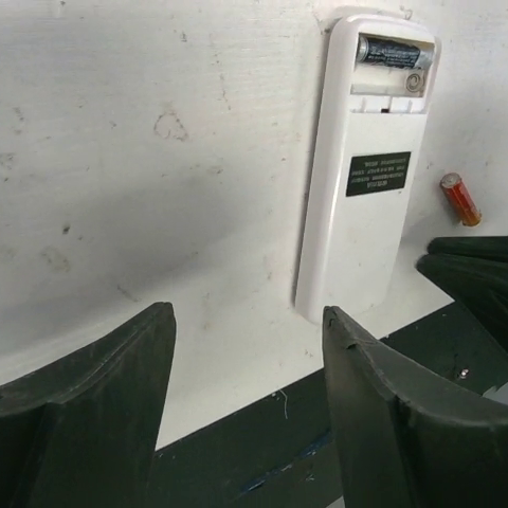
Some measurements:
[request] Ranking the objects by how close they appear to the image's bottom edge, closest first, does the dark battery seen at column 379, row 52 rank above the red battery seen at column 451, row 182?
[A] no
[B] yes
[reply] A
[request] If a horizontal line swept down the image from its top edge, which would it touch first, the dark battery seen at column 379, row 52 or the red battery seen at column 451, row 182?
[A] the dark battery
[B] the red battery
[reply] A
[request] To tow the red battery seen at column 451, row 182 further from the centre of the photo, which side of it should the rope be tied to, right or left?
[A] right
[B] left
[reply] A
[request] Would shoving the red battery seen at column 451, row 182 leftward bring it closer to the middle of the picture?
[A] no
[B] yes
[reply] B
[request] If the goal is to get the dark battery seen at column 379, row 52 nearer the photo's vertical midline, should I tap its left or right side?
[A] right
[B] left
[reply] A
